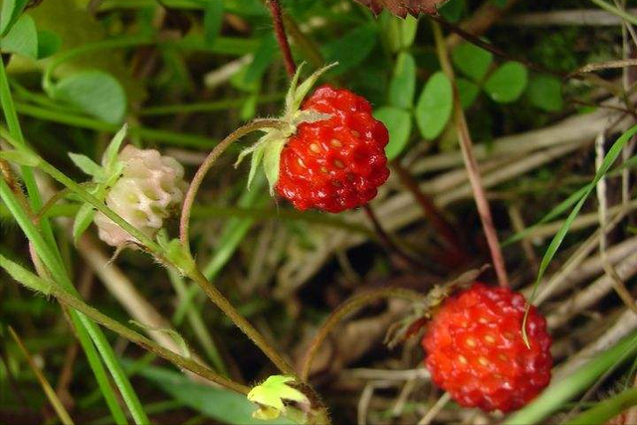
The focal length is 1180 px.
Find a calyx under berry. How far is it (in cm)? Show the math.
Position in the image: (284, 130)
Edge pixels: (248, 186), (333, 63)
Apparent span = √((333 − 248)² + (186 − 63)²) = 150 px
Actual span ≈ 1.6 cm
Depth = focal length × actual span / apparent span = 1180 × 1.6 / 150 = 12.6 cm
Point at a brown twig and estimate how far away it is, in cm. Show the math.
Position in the image: (472, 163)
Edge pixels: (434, 22), (504, 285)
Apparent span = √((504 − 434)² + (285 − 22)²) = 272 px
Actual span ≈ 3.5 cm
Depth = focal length × actual span / apparent span = 1180 × 3.5 / 272 = 15.2 cm
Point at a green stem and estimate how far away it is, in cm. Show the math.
Position in the image: (207, 167)
Edge pixels: (179, 238), (260, 119)
Apparent span = √((260 − 179)² + (238 − 119)²) = 144 px
Actual span ≈ 1.5 cm
Depth = focal length × actual span / apparent span = 1180 × 1.5 / 144 = 12.3 cm
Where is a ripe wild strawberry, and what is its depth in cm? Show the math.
Position in the image: (324, 149)
Edge pixels: (265, 135), (386, 165)
Apparent span = √((386 − 265)² + (165 − 135)²) = 125 px
Actual span ≈ 1.3 cm
Depth = focal length × actual span / apparent span = 1180 × 1.3 / 125 = 12.3 cm
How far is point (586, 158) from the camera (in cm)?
16.5
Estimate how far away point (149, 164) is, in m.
0.13
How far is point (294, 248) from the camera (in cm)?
19.9
